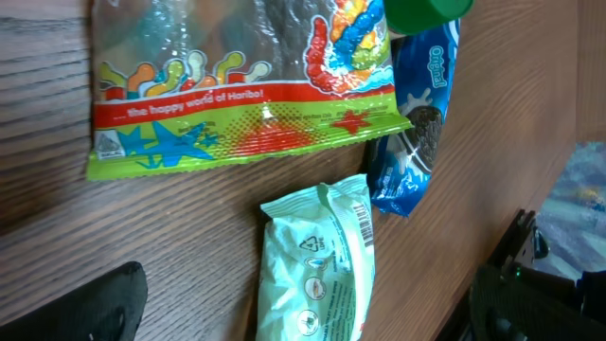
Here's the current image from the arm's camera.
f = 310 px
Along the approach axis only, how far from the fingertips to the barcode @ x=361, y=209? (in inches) About 3.3 inches.
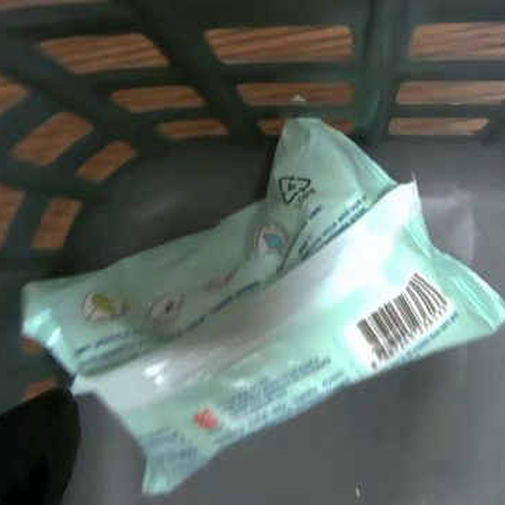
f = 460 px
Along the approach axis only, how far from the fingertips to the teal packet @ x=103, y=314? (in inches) About 1.4 inches.
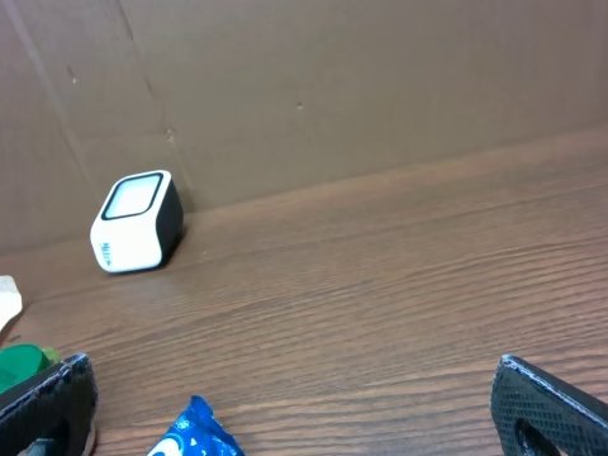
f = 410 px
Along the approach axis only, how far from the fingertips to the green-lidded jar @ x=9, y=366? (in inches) About 5.2 inches.
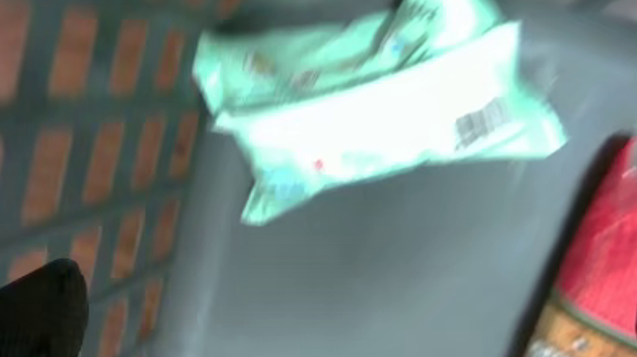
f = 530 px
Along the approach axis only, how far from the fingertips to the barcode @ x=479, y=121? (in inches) About 3.6 inches.
